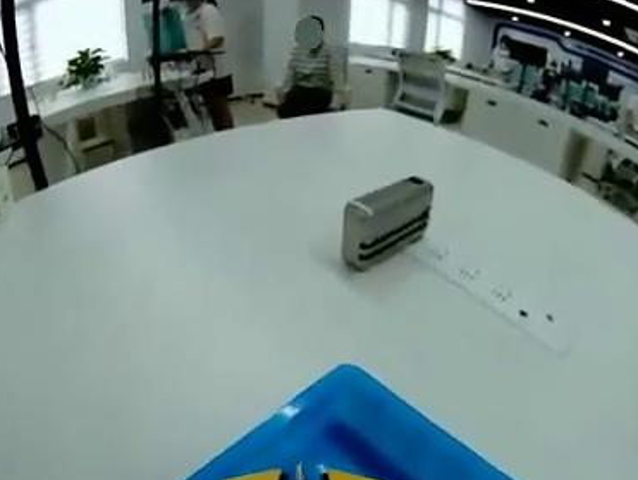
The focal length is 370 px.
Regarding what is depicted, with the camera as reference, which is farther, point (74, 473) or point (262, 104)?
point (262, 104)

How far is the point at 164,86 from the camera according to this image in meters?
1.727

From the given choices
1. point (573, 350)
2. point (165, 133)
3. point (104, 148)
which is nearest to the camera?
point (573, 350)

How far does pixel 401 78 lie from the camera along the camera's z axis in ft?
8.708

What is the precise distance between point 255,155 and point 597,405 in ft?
1.940

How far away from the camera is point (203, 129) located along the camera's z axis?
2.210 meters

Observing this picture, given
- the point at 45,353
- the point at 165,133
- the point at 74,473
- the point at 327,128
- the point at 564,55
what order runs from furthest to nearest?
1. the point at 564,55
2. the point at 165,133
3. the point at 327,128
4. the point at 45,353
5. the point at 74,473

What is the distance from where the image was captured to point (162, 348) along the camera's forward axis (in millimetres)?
251

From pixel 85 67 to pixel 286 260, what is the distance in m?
2.876

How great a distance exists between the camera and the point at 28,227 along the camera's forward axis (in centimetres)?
40.4

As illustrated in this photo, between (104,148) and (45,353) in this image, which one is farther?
(104,148)

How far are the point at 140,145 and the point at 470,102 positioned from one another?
2325mm

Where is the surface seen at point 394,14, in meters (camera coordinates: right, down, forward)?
(1.287, -3.835, 5.182)

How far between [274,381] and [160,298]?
135mm

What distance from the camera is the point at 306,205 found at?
45.7 centimetres

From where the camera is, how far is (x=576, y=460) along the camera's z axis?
6.96 inches

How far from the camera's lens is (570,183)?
7.620ft

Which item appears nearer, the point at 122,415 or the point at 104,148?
the point at 122,415

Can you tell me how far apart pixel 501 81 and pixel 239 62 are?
3741 mm

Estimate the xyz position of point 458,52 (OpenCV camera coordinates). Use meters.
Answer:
(2.795, -3.869, 6.275)

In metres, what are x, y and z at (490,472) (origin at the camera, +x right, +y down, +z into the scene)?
(0.086, 0.107, 0.134)

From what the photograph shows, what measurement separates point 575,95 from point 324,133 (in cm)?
497.6

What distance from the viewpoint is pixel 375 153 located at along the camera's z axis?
2.124ft
